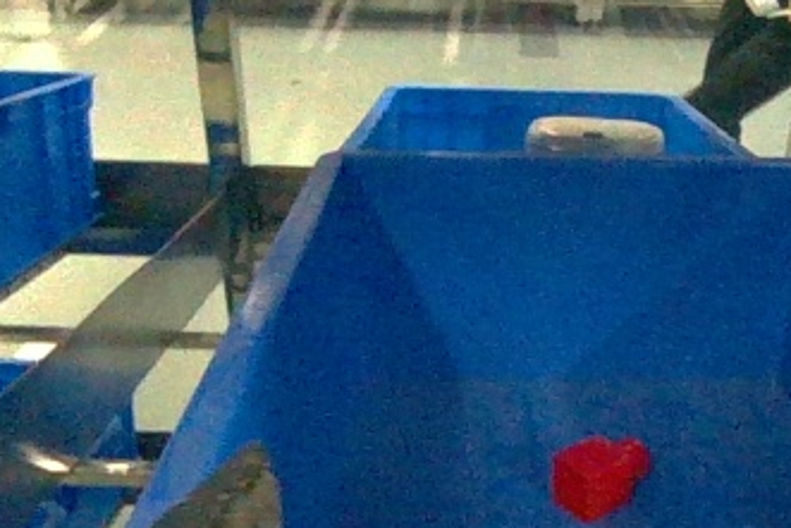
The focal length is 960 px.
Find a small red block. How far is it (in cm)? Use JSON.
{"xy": [598, 476], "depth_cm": 54.7}
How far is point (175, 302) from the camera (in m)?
0.887
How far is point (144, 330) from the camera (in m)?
0.806
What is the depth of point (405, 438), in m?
0.628
